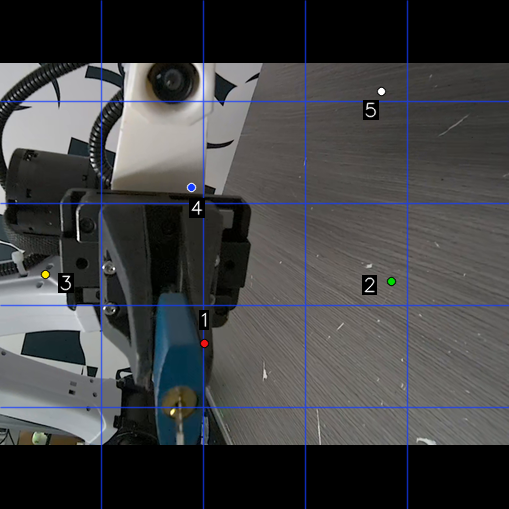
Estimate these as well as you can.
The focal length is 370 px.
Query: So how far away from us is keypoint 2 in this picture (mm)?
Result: 327
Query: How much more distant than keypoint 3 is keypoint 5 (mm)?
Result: 105
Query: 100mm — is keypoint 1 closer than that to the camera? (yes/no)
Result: no
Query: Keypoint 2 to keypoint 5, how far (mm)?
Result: 180
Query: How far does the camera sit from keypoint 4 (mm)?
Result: 189
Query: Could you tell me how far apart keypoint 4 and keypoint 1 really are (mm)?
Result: 84
